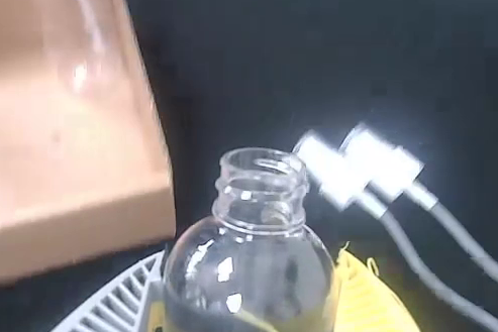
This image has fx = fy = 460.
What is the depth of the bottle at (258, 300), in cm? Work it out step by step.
Real span ≈ 4.1 cm
Endpoints: (164, 298), (335, 303)
Apparent span = √((335 - 164)² + (303 - 298)²) = 171 px
Distance from the camera = focal length · real span / apparent span = 460 · 4.1 / 171 = 11.0 cm
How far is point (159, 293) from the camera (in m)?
0.113
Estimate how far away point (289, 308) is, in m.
0.102
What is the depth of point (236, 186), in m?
0.105
